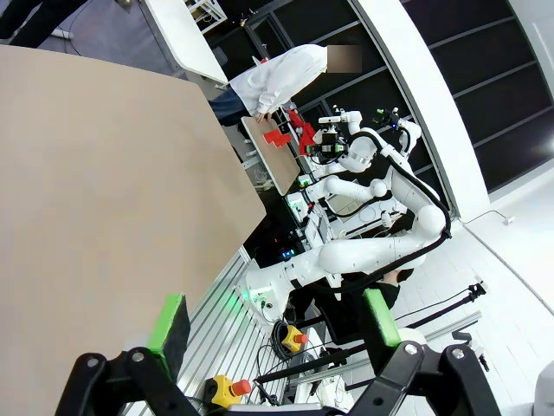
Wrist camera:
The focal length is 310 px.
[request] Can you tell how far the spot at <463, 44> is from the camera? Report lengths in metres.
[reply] 3.099 m
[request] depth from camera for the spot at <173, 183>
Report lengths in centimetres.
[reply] 70.8 cm
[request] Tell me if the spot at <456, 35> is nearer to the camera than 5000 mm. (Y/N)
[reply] Y
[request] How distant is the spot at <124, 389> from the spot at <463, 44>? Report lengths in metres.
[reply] 4.460 m
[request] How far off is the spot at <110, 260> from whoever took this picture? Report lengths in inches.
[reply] 17.2 in
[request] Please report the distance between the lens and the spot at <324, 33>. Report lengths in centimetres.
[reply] 341.9 cm
